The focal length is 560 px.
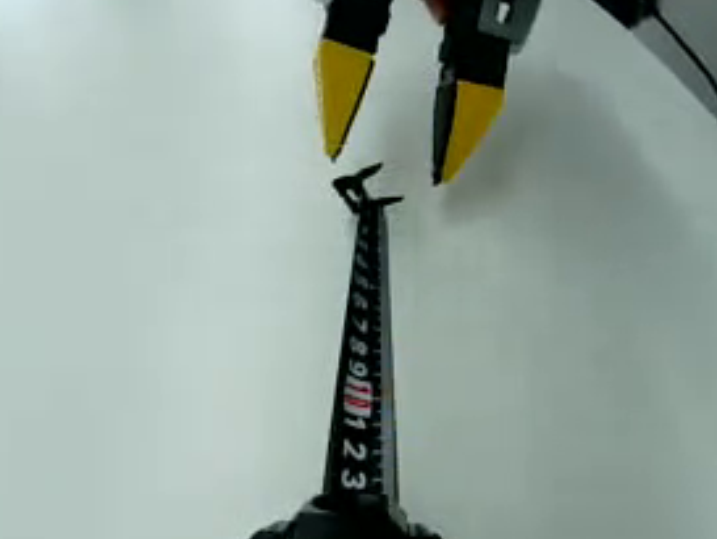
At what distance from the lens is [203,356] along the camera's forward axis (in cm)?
20.5

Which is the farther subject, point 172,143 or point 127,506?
point 172,143

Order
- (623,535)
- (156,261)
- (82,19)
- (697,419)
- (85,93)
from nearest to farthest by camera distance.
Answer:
1. (623,535)
2. (697,419)
3. (156,261)
4. (85,93)
5. (82,19)

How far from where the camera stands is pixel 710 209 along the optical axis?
0.279 meters

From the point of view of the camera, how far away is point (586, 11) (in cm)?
52.2

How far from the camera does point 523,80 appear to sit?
1.225ft

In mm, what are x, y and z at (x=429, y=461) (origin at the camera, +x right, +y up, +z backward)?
(24, -63, -174)

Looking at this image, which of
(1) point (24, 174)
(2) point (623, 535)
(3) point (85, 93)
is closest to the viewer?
(2) point (623, 535)

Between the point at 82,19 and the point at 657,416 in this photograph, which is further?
the point at 82,19

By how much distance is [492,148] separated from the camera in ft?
0.998

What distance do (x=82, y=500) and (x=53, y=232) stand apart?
160mm

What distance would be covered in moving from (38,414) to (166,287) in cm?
7.7

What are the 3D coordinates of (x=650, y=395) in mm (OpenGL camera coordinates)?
(114, -43, -191)

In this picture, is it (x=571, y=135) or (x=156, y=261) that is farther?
(x=571, y=135)

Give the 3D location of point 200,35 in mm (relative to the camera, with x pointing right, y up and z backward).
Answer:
(-134, 215, -452)

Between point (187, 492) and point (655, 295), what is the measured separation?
21.2 centimetres

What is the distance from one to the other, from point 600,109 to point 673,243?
0.448 ft

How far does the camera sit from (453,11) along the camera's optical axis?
8.66 inches

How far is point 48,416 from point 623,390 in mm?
224

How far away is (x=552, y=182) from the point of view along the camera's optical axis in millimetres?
284

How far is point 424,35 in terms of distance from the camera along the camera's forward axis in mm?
430

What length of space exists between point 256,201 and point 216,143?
0.066 metres

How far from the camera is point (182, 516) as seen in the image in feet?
0.525
